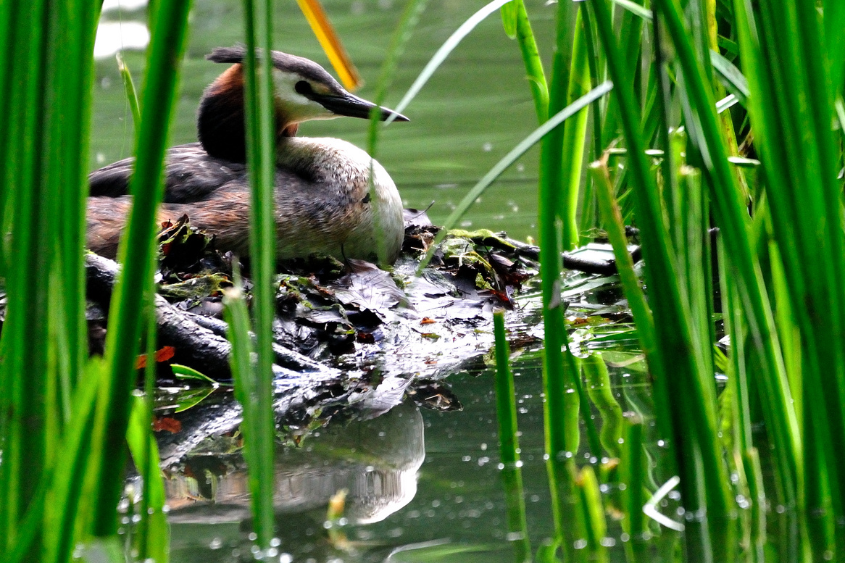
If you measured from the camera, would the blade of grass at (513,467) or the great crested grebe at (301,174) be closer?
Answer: the blade of grass
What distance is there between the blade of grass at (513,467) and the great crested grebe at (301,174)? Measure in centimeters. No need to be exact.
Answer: around 68 cm
